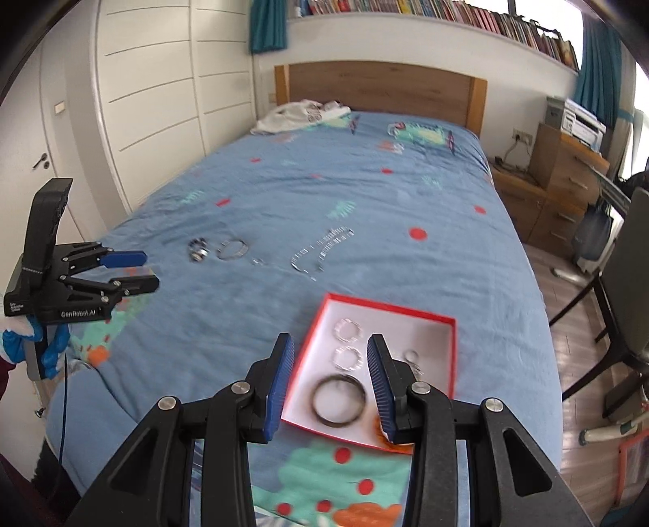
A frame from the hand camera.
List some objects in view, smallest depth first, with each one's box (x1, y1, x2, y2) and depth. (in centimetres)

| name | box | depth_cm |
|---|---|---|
| orange bracelet | [374, 414, 414, 454] | 24.2 |
| silver ring | [403, 349, 419, 364] | 34.2 |
| white box with red rim | [282, 293, 457, 453] | 39.3 |
| silver chain necklace | [291, 227, 354, 274] | 54.9 |
| wooden drawer cabinet | [492, 167, 546, 242] | 119.2 |

